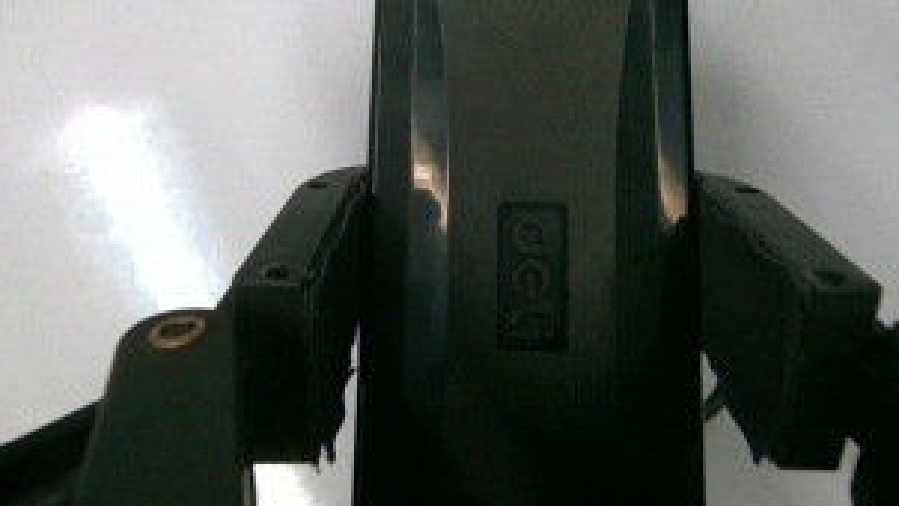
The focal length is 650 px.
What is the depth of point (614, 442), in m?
0.076
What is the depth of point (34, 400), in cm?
14.9
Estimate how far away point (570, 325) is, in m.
0.079
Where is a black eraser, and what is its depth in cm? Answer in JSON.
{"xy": [528, 197], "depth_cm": 8.1}
